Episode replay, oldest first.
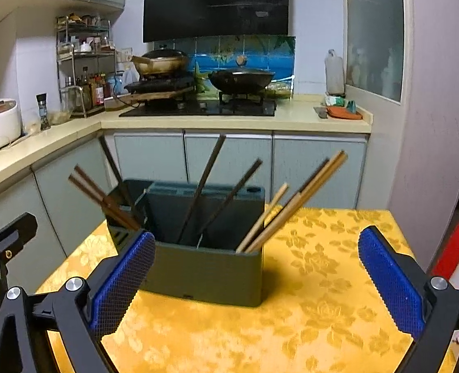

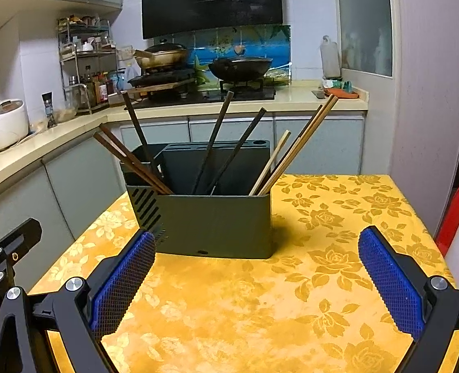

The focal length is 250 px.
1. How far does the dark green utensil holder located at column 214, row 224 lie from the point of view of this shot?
355 mm
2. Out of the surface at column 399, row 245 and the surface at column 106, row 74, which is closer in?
The surface at column 399, row 245
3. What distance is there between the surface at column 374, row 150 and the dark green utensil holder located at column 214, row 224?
775 mm
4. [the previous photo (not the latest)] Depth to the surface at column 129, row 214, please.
293 mm
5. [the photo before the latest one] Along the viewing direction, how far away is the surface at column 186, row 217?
322 mm
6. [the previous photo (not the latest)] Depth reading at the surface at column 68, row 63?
1116 mm
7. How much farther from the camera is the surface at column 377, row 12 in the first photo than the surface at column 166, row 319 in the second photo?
381 mm
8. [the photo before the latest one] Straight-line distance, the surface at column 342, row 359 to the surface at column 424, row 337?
285 mm
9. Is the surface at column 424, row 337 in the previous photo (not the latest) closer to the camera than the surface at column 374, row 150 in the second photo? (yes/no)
Yes
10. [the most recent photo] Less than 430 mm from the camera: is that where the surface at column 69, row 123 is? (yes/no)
No
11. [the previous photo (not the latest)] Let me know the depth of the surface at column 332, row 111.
944 mm
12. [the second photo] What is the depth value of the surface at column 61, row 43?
1054 mm
